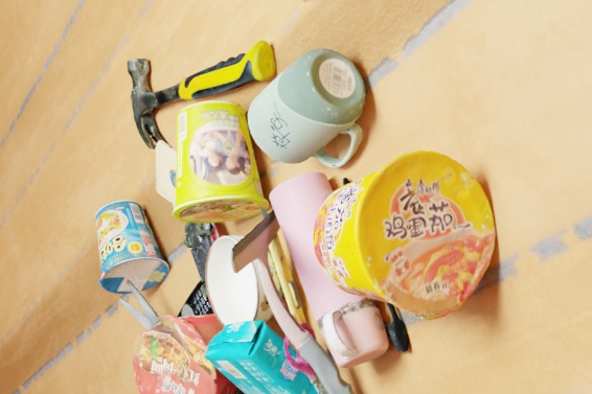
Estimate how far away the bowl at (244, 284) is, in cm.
111.9
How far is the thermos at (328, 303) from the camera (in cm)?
97.6
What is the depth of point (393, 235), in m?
0.796
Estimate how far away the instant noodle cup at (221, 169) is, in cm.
111.5
